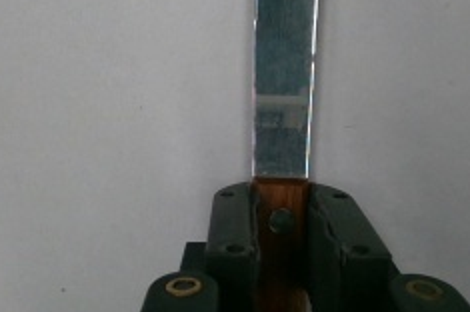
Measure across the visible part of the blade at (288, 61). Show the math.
Physical span ≈ 1.1 cm
Endpoints: (255, 60), (313, 62)
Span in pixels = sqrt((313 - 255)^2 + (62 - 60)^2) = 58 px
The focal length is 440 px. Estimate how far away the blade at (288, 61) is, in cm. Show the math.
Depth = focal length * physical span / span in pixels = 440 * 1.1 / 58 = 8.3 cm
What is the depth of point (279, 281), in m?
0.09
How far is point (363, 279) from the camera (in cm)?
6.9
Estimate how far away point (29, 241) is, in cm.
10.2
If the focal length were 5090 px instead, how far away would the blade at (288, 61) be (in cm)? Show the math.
Depth = focal length * physical span / span in pixels = 5090 * 1.1 / 58 = 96.5 cm
